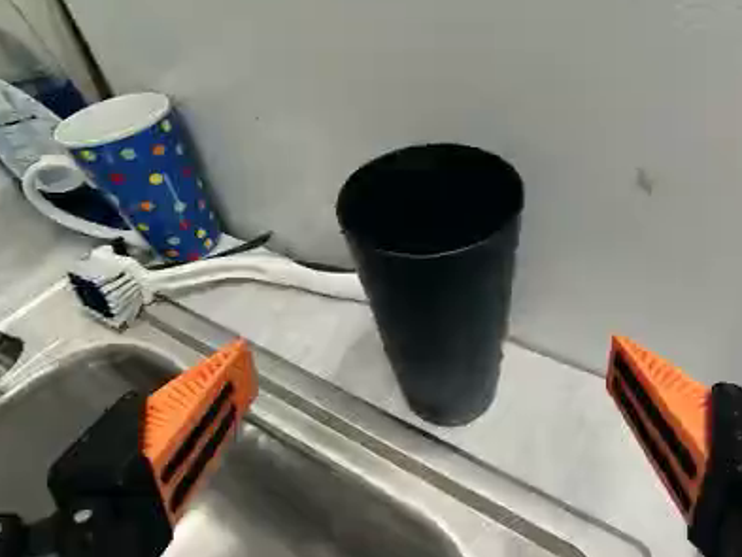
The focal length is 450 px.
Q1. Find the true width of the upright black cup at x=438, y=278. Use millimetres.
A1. 75 millimetres

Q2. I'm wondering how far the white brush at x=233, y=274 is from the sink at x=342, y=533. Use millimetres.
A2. 227 millimetres

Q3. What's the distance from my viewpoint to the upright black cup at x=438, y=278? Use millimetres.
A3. 190 millimetres

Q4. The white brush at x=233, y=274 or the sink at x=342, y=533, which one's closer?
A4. the sink

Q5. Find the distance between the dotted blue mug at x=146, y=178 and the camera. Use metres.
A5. 0.364 metres

